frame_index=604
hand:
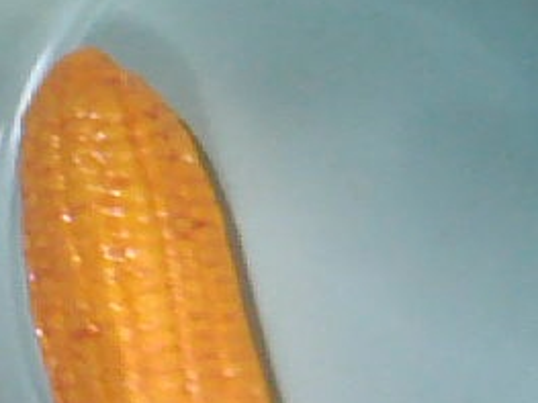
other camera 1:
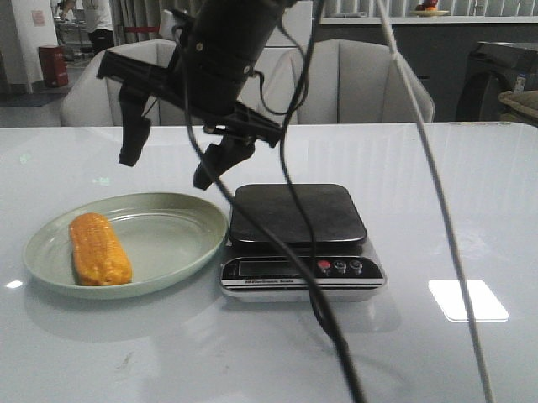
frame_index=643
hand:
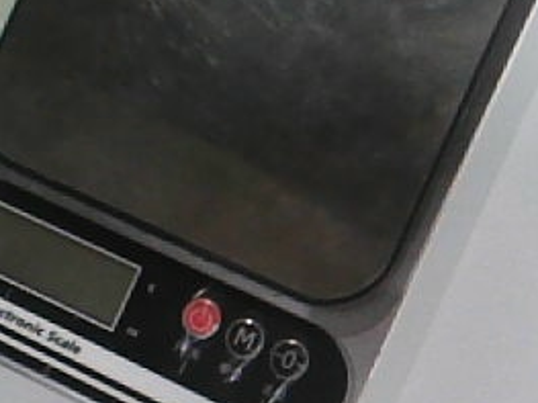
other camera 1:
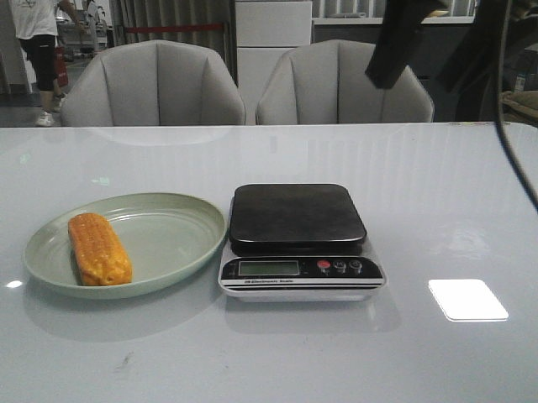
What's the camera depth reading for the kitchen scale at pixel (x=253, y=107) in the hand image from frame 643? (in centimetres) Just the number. 28.9
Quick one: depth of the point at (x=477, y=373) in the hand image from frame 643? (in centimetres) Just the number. 30.4
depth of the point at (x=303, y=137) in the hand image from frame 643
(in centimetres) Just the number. 28.5
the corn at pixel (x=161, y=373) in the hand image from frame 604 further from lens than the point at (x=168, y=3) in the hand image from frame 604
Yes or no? no
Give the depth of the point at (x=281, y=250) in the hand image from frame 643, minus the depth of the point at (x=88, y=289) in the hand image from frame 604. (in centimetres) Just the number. 7.9
